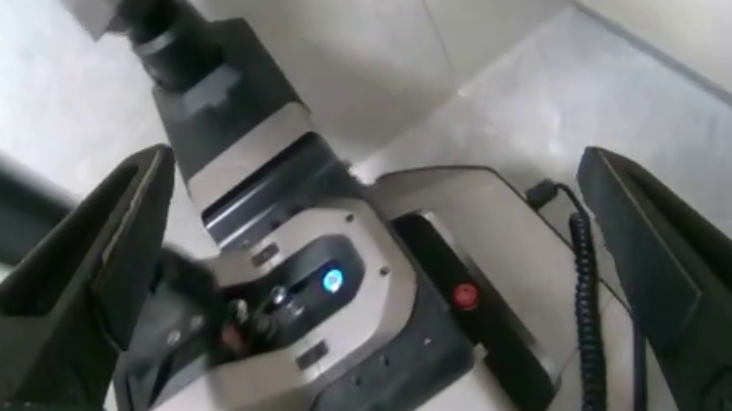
**Question:** What distance is there between the point at (61,78) and the point at (334,90) (centimeters)? Roughly is fine. Number only.
**Answer:** 47

**Question:** If I'm looking through this camera, how far away is the point at (334,90) (centimeters)? Roughly is fine. Number only.
**Answer:** 101

**Question:** What is the distance between the camera and the point at (568,255) (centimeters)? Roughly is fine. Number only.
**Answer:** 66

**Question:** What's the depth to the point at (171,353) (centimeters)? Roughly is fine. Number only.
**Answer:** 43

**Question:** Depth reading at the point at (492,311) (centimeters)? Roughly is fine. Number only.
**Answer:** 66

**Question:** Tell me the distance from the camera to the point at (61,78). Give it in centimeters. Roughly is fine. Number only.
**Answer:** 77

